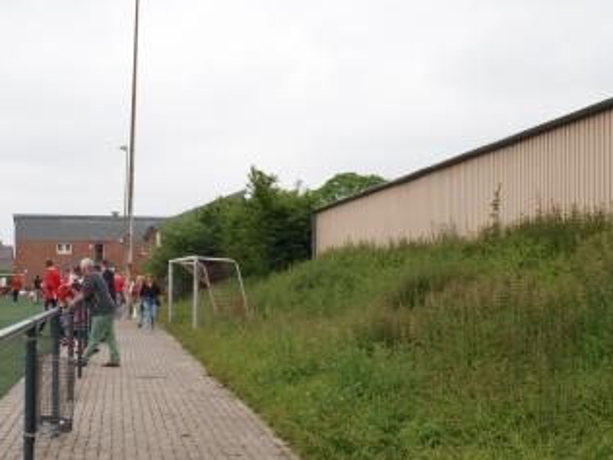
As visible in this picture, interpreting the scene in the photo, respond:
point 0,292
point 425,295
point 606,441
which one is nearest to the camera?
point 606,441

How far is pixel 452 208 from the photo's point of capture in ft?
65.4

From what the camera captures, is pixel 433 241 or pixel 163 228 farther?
pixel 163 228

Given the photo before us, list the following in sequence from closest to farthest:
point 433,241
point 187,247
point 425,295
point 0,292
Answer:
point 425,295 → point 433,241 → point 187,247 → point 0,292

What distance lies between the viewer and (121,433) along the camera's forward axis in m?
9.26

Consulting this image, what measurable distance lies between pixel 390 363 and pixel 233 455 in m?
2.64

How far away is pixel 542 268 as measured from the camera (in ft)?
42.3

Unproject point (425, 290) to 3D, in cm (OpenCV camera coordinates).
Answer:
(169, 86, 1438)

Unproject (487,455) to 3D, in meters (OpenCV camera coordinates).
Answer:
(1.19, 1.48, 6.60)

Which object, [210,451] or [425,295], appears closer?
[210,451]

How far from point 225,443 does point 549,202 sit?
8944mm

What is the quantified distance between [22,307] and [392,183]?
1030 inches

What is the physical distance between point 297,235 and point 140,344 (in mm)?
11279

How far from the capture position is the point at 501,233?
658 inches

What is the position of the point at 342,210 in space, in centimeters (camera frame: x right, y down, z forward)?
(101, -54, 2865)

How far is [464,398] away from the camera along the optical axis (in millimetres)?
8352

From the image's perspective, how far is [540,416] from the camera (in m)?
7.42

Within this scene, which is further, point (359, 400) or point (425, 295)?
point (425, 295)

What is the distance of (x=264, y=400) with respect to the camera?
11.1 metres

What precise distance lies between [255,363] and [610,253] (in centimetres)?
501

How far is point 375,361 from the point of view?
10.6 metres

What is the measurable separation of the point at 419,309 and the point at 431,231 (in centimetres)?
869

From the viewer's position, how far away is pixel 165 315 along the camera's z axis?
120ft
